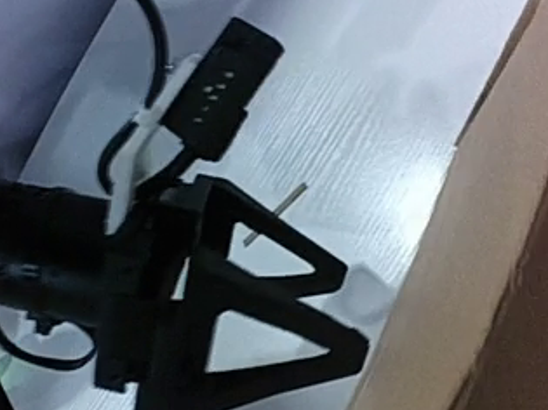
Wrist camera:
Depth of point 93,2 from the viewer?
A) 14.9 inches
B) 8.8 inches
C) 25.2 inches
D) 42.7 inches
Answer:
C) 25.2 inches
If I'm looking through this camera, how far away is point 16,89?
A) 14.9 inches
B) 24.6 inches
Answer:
B) 24.6 inches
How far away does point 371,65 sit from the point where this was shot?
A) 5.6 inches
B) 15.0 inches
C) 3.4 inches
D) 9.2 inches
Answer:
B) 15.0 inches
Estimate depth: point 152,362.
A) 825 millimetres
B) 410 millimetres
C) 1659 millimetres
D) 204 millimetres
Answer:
D) 204 millimetres
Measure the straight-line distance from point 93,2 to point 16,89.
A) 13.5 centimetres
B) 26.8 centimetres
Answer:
A) 13.5 centimetres
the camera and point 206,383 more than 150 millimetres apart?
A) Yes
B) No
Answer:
A) Yes
